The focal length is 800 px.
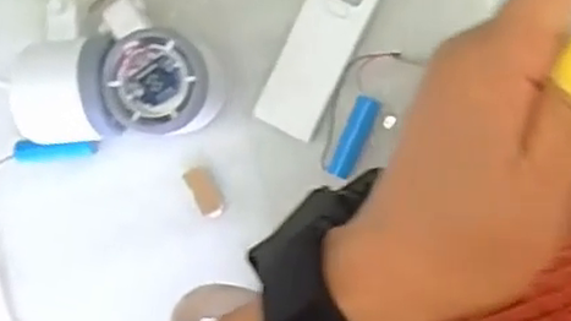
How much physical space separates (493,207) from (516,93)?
1.27 inches

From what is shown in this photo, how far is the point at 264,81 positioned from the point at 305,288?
24.1 cm

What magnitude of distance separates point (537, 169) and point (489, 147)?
0.014 metres

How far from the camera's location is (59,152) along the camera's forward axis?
49.7 centimetres

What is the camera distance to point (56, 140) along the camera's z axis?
0.486m

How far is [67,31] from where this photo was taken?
47.2cm

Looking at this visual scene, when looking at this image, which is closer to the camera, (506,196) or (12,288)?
(506,196)

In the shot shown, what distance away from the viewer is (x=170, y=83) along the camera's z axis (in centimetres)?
44.8

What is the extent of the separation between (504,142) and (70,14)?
0.324 m

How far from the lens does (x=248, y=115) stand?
48.1cm

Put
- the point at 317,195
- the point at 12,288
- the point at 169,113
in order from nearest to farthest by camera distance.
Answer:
the point at 317,195 < the point at 169,113 < the point at 12,288

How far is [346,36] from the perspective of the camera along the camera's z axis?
1.505ft

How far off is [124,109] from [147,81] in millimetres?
21

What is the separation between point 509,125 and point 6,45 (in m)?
0.388

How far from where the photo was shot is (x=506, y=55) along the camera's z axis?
220mm

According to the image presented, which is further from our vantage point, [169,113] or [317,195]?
[169,113]

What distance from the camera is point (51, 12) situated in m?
0.470

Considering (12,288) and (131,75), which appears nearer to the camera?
(131,75)

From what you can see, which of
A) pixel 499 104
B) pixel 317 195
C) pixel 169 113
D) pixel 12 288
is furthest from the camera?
pixel 12 288

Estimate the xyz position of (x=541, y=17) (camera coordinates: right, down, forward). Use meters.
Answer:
(0.073, -0.041, 0.223)

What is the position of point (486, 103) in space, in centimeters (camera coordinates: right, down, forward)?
(5.6, -1.6, 21.9)

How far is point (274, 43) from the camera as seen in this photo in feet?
1.570

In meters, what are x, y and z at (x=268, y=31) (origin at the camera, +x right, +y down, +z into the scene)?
(-0.010, -0.077, 0.478)
